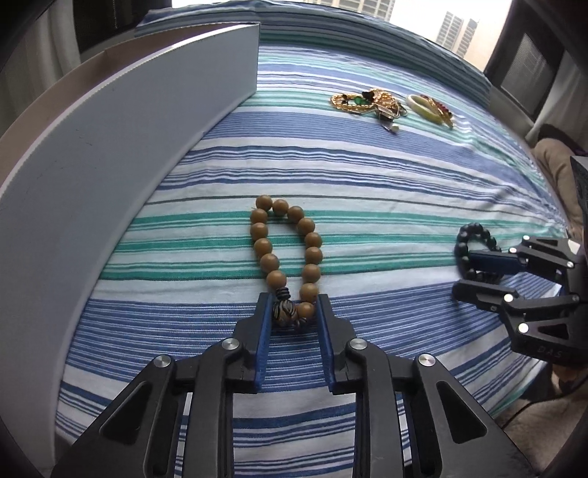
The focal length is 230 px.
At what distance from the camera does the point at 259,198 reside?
0.150 metres

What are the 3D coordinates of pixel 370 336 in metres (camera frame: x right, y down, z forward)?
(0.046, 0.055, 0.120)

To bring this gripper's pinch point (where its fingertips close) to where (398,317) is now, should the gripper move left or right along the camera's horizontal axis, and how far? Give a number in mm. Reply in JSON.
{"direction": "right", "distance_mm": 67}

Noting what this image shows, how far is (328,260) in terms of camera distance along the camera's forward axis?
14.1 centimetres

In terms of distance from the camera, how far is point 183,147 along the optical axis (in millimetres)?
165

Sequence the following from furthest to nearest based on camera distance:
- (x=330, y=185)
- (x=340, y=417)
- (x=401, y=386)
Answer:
1. (x=330, y=185)
2. (x=340, y=417)
3. (x=401, y=386)

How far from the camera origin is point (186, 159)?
171 millimetres

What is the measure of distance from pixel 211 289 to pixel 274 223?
0.194ft

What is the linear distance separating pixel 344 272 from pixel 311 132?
0.145 m

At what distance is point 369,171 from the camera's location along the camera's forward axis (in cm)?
18.8

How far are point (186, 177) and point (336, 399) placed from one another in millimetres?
185

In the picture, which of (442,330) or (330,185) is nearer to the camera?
(442,330)

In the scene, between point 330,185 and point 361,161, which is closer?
point 330,185

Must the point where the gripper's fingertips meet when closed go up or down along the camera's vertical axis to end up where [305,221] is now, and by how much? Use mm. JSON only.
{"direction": "up", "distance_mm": 49}

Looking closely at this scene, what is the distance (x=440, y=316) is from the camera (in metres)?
0.130

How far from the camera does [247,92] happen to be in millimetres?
221

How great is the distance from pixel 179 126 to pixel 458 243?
25.2cm

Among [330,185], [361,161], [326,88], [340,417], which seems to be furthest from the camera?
[326,88]

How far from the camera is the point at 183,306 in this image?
11.6cm

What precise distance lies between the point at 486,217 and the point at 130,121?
1.108ft

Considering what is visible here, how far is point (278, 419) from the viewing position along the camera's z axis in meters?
0.092

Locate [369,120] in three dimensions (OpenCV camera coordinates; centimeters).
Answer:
(9.5, -15.0, 23.7)

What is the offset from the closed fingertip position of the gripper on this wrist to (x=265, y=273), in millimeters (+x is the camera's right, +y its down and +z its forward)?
(-16, -17, 1)

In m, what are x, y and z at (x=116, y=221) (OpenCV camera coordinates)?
(-0.120, -0.015, 0.121)

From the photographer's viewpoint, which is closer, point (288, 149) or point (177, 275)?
point (177, 275)

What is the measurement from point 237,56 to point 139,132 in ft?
0.439

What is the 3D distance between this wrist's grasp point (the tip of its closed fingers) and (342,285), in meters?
0.032
